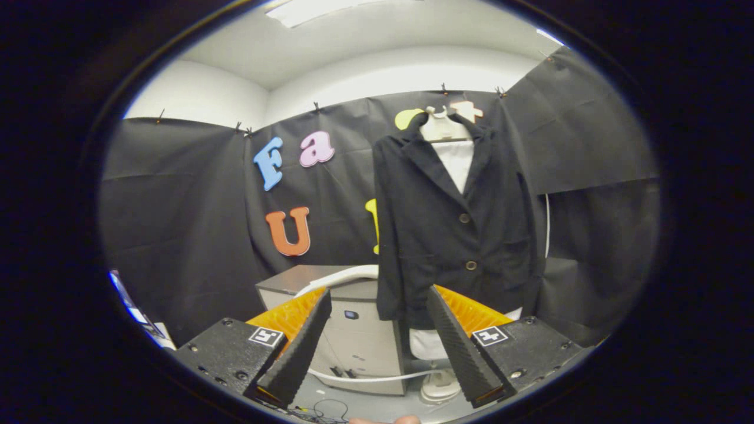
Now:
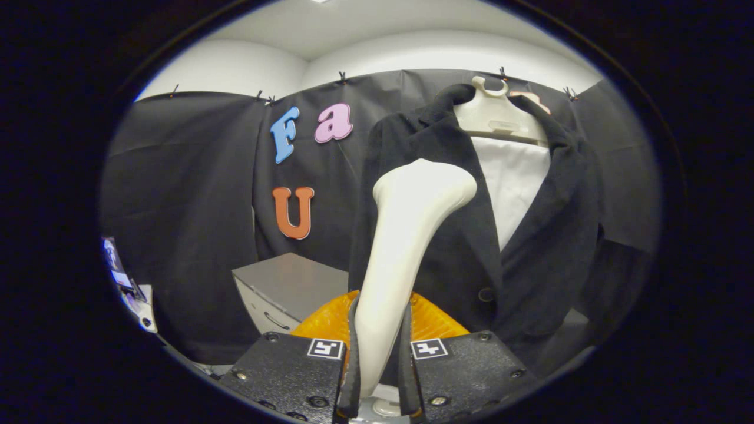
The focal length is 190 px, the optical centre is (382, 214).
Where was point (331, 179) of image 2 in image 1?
[323, 197]
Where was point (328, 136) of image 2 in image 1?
[314, 160]
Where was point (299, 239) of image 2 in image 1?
[300, 255]
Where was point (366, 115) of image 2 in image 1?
[343, 139]
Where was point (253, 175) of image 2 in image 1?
[244, 203]
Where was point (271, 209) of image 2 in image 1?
[267, 233]
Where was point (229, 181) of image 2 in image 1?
[224, 209]
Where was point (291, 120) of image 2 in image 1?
[275, 149]
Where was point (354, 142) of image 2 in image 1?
[338, 162]
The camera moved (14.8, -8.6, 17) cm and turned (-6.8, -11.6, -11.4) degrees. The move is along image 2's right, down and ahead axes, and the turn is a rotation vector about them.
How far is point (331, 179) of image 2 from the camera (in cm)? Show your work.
Match in image 1: (323, 197)
Lens distortion: small
Corrected for the turn = (323, 197) rotated by (6.8, 11.6, 11.4) degrees = (369, 168)
Disparity in x = 369 - 331 = 38 px
Pixels from centre = 369 - 382 = -13 px
Depth = (focal length * move right - pixels from centre * move ahead) / disparity = (190 * 14.8 - (-13) * 17) / 38 = (2812 - (-221)) / 38 = 3033 / 38 = 79.8 cm
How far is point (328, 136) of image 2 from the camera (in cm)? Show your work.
Match in image 1: (314, 160)
Lens distortion: too large to triangulate
Depth ~ 76.8 cm
